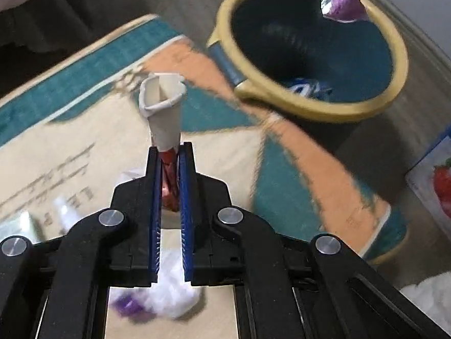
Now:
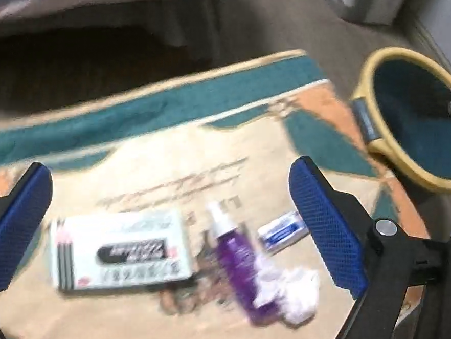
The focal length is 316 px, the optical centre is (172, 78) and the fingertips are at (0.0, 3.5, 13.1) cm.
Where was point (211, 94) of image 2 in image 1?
[56, 90]
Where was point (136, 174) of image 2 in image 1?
out of view
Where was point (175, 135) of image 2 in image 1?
[24, 140]
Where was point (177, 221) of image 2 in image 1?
[28, 226]
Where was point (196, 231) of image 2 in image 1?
[54, 231]
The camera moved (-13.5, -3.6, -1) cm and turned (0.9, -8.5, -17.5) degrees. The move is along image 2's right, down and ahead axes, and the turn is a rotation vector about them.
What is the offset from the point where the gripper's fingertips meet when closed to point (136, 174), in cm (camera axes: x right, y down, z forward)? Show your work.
In image 1: out of view, so can't triangulate
Depth ≈ 32.4 cm
Right of the camera ≈ -3.8 cm
Down from the camera ≈ 10.2 cm
From the fingertips = (right, down, depth) - fingertips = (-3.8, 10.2, 32.4) - (0.0, 3.5, 13.1) = (-3.8, 6.7, 19.3) cm
Would closing now pinch that exact spot? no
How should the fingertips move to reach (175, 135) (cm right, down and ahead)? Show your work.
In image 1: (24, 140)
Lens distortion: too large to triangulate
Depth ≈ 35.6 cm
Right of the camera = (x - centre x) · depth / focal length = (175 - 172) · 35.6 / 316 = 0.3 cm
Down from the camera = (y - centre y) · depth / focal length = (135 - 78) · 35.6 / 316 = 6.4 cm
From the fingertips = (right, down, depth) - fingertips = (0.3, 6.4, 35.6) - (0.0, 3.5, 13.1) = (0.3, 2.9, 22.5) cm
Would closing now pinch that exact spot? no
